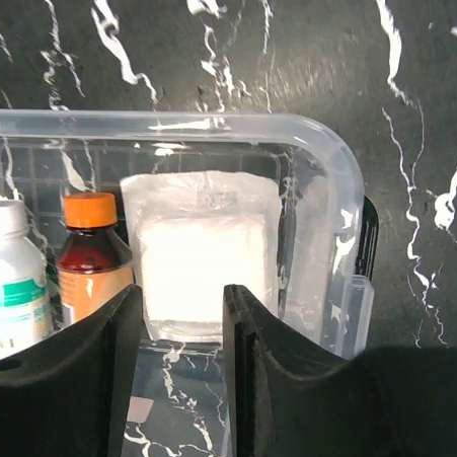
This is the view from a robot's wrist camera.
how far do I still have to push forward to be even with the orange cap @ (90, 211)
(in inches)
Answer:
2.9 in or so.
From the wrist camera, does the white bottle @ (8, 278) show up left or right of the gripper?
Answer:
Confirmed: left.
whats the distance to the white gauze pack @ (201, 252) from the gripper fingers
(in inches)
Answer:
roughly 2.9 in
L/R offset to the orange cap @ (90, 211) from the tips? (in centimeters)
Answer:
Probably 5.3 cm to the left.
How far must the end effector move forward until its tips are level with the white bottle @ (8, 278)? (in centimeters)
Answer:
I'd say 5.3 cm.
